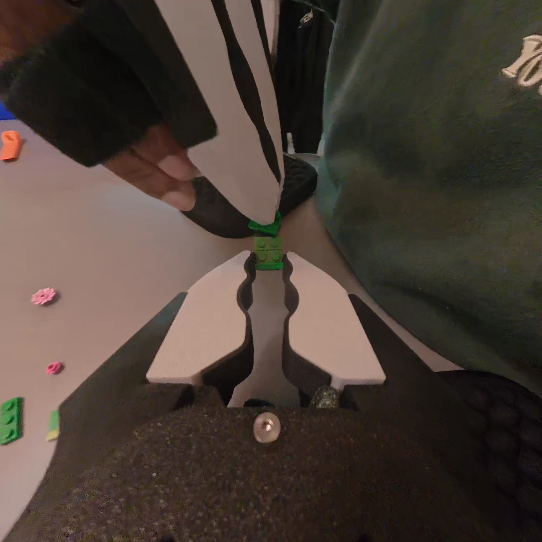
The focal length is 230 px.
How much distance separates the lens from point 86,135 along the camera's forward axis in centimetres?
6.4

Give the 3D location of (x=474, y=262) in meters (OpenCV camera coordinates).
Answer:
(0.119, -0.005, 0.132)

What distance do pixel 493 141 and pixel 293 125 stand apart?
102.1 cm

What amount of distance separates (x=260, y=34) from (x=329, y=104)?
17.0cm

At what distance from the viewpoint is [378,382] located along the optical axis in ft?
0.206

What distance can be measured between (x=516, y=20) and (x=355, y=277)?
0.568 ft

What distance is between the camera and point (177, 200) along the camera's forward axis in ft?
0.333

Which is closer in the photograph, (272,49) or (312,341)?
(312,341)

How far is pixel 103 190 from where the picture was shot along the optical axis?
0.280m

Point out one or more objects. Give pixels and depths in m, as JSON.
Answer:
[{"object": "green three-stud plate", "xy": [10, 420], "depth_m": 0.133}, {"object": "pink flower", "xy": [43, 295], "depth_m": 0.185}]

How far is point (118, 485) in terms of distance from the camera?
0.041m

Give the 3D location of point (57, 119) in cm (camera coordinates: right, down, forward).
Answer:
(-5.6, -4.0, 6.0)

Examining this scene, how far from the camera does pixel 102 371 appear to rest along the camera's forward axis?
0.063m

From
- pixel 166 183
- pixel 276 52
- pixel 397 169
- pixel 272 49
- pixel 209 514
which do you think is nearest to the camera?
pixel 209 514

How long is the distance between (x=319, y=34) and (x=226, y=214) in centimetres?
96.0

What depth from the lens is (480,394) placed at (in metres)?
0.147

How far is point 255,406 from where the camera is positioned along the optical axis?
150 millimetres
